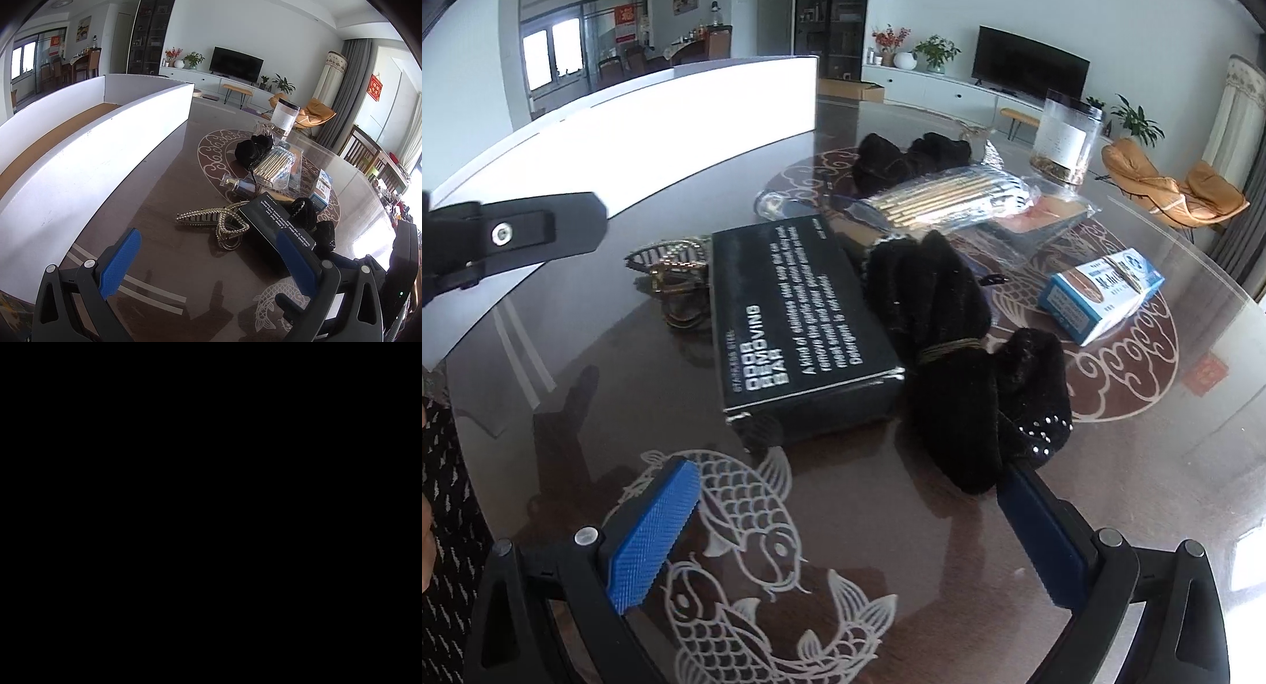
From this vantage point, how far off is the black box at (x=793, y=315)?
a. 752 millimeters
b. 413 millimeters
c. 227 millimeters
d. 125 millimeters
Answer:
d.
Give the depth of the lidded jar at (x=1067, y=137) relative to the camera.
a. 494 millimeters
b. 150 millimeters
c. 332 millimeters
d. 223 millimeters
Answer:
c.
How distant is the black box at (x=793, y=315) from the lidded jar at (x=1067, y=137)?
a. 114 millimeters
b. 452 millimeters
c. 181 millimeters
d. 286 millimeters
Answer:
b.
